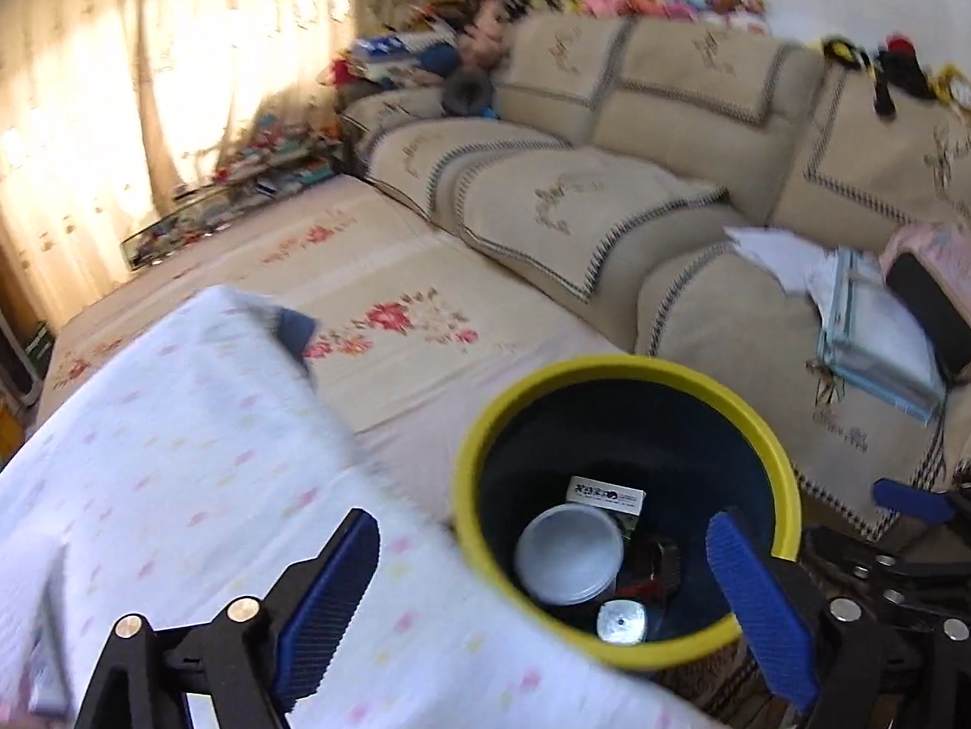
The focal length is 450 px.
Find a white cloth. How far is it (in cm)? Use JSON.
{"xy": [175, 502], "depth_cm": 20.5}
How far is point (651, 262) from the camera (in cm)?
92.1
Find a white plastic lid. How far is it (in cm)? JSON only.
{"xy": [568, 561], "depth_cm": 37.7}
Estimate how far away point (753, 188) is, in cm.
110.5
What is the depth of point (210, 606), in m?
0.168
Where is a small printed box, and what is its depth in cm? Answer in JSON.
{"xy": [605, 498], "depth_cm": 41.6}
